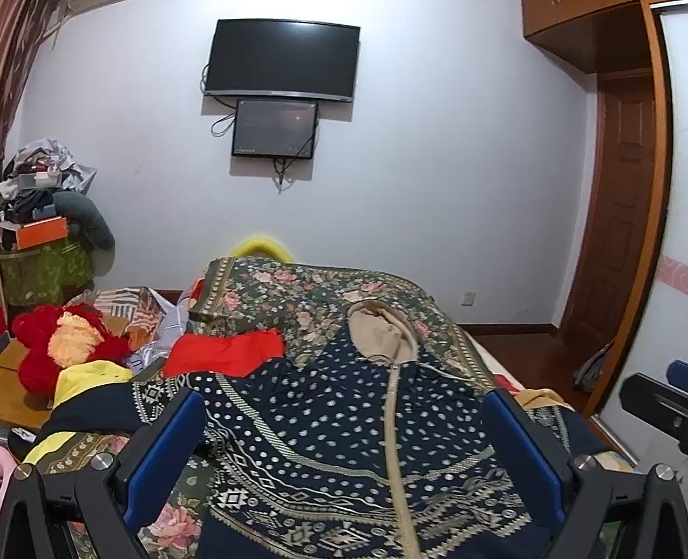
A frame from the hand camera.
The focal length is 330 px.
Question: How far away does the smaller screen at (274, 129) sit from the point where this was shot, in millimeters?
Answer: 1449 millimeters

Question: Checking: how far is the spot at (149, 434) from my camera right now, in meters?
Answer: 0.081 meters

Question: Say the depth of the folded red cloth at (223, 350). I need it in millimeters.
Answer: 611 millimeters

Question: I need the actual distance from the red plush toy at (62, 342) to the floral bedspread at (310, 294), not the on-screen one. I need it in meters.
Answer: 0.661 meters

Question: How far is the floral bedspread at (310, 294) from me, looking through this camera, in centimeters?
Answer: 93.3 centimeters

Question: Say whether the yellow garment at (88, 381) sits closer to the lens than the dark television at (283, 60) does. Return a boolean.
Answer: true

